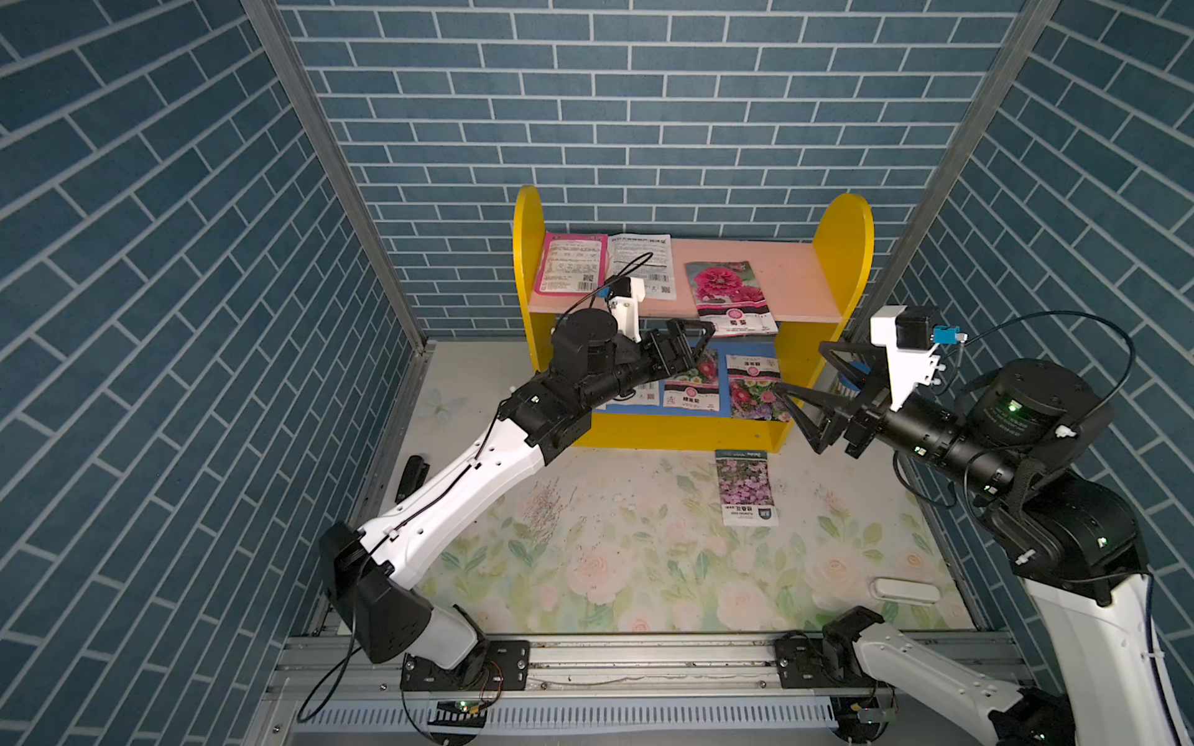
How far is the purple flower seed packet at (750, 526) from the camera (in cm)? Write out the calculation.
Real span ≈ 10.9 cm
Edge pixels: (723, 526), (778, 526)
Apparent span = 778 - 723 = 55 px
Focal length ≈ 460 px
Distance from the camera = focal length * real span / apparent span = 460 * 10.9 / 55 = 91.2 cm
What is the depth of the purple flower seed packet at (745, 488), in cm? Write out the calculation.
Real span ≈ 11.0 cm
Edge pixels: (719, 491), (771, 485)
Apparent span = sqrt((771 - 719)^2 + (491 - 485)^2) = 52 px
Distance from the camera = focal length * real span / apparent span = 460 * 11.0 / 52 = 97.3 cm
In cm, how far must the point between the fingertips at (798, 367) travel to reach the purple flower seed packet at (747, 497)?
50.6
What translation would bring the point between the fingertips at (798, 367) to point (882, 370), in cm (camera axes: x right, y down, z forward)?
8.4, 0.4, -1.5
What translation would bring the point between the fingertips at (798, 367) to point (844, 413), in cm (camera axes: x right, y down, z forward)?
0.4, 4.3, -9.7
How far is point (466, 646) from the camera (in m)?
0.63
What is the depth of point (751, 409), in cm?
91.4
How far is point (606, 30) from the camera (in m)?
0.74
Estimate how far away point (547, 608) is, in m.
0.81
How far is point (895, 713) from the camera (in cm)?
69.9
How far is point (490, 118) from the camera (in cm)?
84.3
